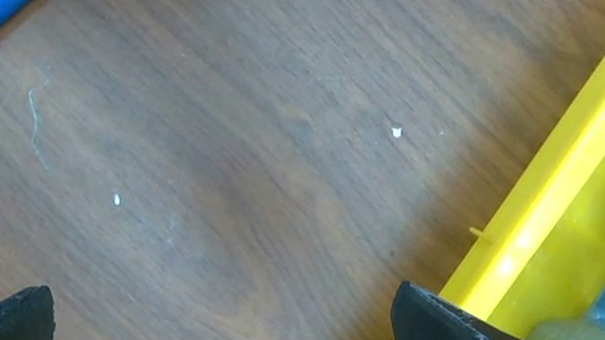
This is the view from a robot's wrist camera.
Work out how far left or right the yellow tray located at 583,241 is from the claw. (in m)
right by 0.17 meters

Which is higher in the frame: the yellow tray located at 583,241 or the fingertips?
the yellow tray located at 583,241

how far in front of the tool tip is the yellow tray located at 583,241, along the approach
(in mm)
95 millimeters

